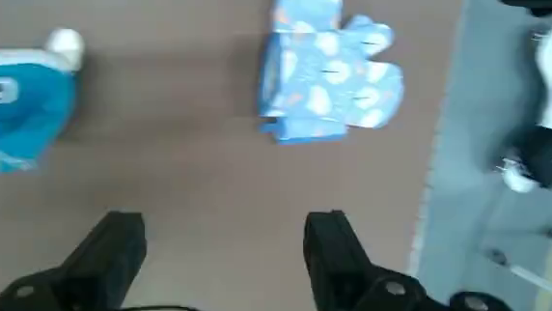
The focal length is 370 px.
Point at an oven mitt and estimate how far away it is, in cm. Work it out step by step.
Location: (8, 98)
Opposite edges: (4, 50), (21, 169)
Size in pixels = sqrt((21 - 4)**2 + (169 - 50)**2) = 120 px
Physical size ~ 11.2 cm
Depth = focal length * physical size / size in pixels = 370 * 11.2 / 120 = 34.5 cm
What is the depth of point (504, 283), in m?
2.303
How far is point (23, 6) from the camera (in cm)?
45.5
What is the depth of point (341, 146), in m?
0.668
